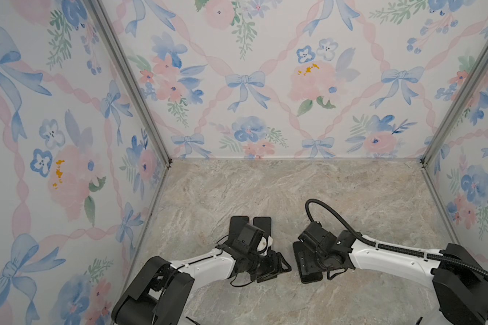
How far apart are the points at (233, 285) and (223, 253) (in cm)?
15.6
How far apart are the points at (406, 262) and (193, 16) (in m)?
0.883
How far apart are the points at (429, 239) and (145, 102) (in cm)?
117.2
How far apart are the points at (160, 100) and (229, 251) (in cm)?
69.4
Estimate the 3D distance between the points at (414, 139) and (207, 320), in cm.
107.2
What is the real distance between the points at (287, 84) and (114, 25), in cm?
57.1
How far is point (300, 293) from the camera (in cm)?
86.6
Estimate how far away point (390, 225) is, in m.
1.023
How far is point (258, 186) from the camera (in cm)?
114.1
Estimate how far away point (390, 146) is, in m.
1.222
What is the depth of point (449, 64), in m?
0.931
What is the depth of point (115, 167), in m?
0.906
